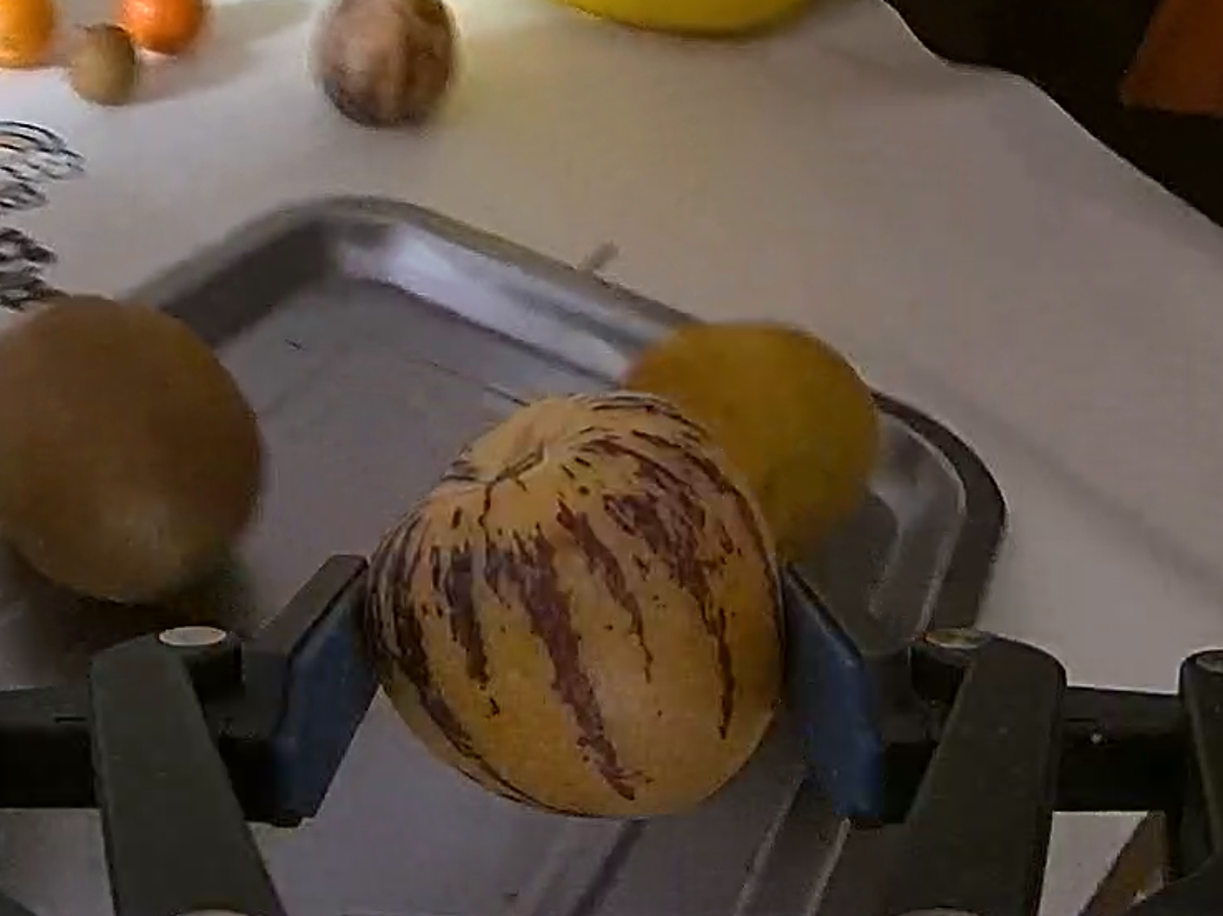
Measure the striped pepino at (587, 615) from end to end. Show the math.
Real size ≈ 4.6 cm
Edges: (461, 455), (722, 787)
Size in the image = √((722 − 461)² + (787 − 455)²) = 422 px
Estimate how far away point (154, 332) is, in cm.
22.2
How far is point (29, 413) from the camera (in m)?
0.207
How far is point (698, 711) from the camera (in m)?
0.120
